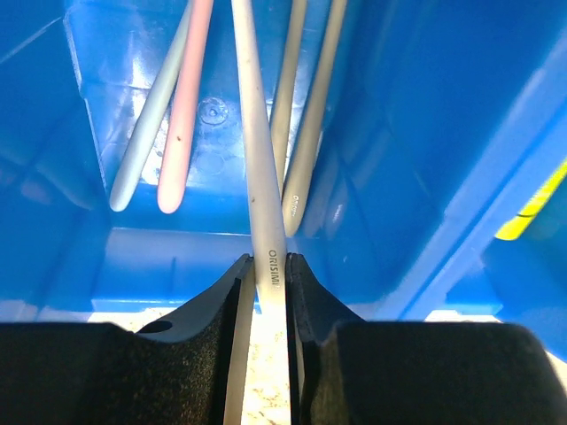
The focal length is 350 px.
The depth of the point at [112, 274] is 21 cm.
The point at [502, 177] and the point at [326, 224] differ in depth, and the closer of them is the point at [502, 177].
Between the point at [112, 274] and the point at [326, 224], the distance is 13 cm.
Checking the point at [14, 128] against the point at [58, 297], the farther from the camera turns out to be the point at [58, 297].
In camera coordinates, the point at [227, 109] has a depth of 18 cm.
